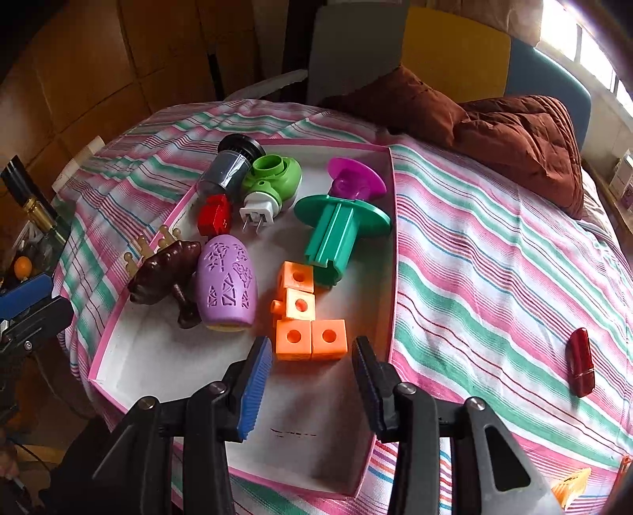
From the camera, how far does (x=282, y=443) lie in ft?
0.385

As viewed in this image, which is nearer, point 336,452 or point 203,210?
point 336,452

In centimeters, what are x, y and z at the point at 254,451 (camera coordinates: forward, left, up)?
(11.5, 3.3, -10.4)

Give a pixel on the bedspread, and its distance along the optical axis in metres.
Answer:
(494, 253), 0.192 metres

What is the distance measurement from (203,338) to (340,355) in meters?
0.095

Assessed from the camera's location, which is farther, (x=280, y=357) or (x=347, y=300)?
(x=347, y=300)

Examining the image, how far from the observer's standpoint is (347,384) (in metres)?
0.135

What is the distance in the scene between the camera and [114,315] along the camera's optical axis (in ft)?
0.451

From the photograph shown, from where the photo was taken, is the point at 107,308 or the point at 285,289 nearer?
the point at 285,289

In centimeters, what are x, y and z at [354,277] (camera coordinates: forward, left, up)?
(17.6, -3.2, -0.1)

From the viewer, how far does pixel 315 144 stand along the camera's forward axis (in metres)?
0.247

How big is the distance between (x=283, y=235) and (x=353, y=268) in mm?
65

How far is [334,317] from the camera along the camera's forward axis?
16.0 cm

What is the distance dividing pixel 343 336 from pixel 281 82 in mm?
936

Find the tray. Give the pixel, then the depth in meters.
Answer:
(390,253), 0.164 meters

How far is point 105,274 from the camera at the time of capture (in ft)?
0.610

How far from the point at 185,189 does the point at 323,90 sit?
859mm

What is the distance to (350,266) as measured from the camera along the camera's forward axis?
0.181 metres

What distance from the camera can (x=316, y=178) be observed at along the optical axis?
24.5 cm
